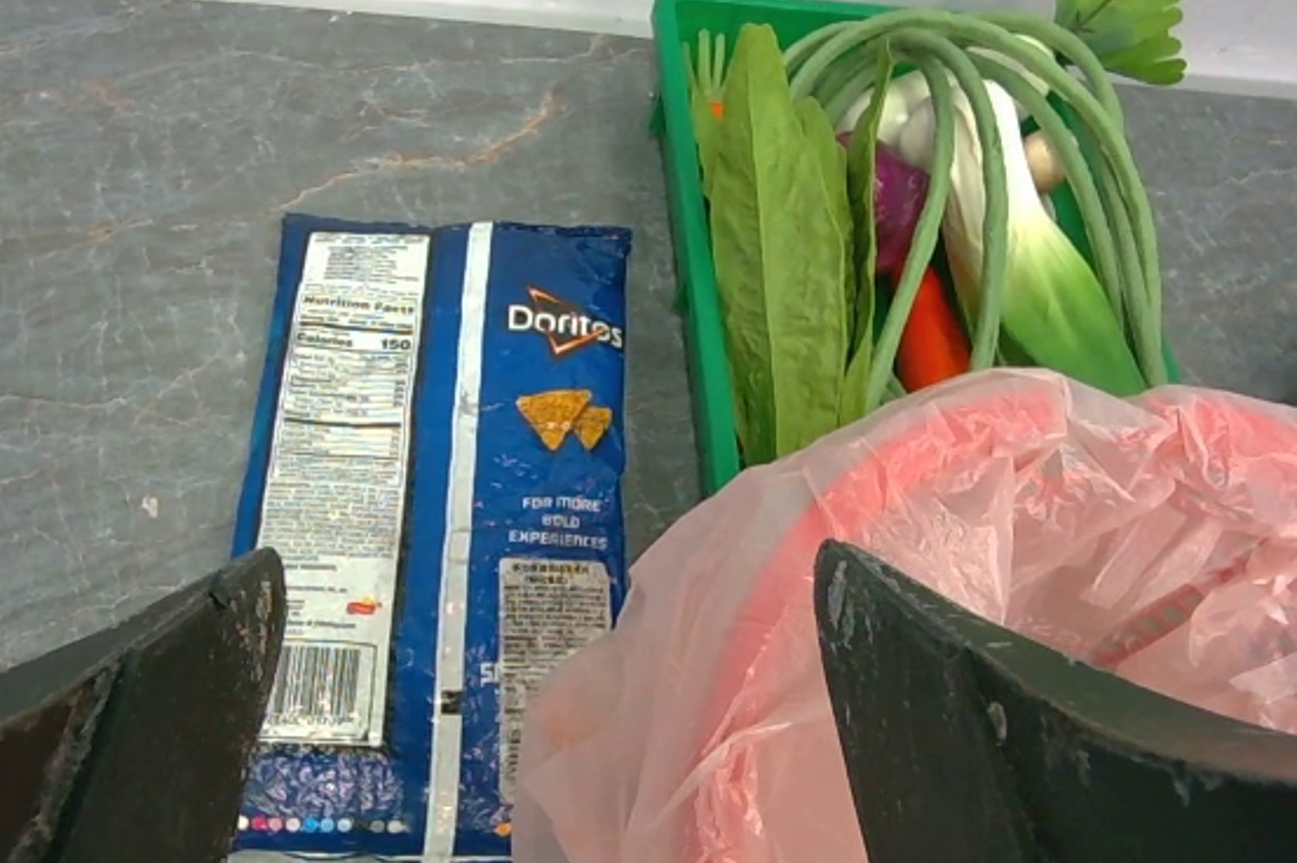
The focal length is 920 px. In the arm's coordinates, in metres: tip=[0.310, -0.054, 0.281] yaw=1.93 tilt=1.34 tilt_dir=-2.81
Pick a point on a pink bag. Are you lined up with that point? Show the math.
Pink bag: at (946, 512)
Going straight down, the gripper lands at: (480, 779)
Error right in the image ≈ 0.105 m
Error up in the image ≈ 0.040 m
Image right, in the arm's axes = (cos(yaw), sin(yaw)) = (cos(1.93), sin(1.93)) = (-0.352, 0.936)
Image up, in the arm's axes = (-sin(yaw), cos(yaw)) = (-0.936, -0.352)
Move = error right × image right + error up × image up = 0.105 × (-0.352, 0.936) + 0.040 × (-0.936, -0.352) = (-0.074, 0.084) m
Goal = tip + move = (0.310, -0.054) + (-0.074, 0.084) = (0.236, 0.030) m
Distance to move = √((-0.074)² + 0.084²) = 0.112 m
Lined up (within 0.02 m)? 0.112 ≥ 0.02, so no
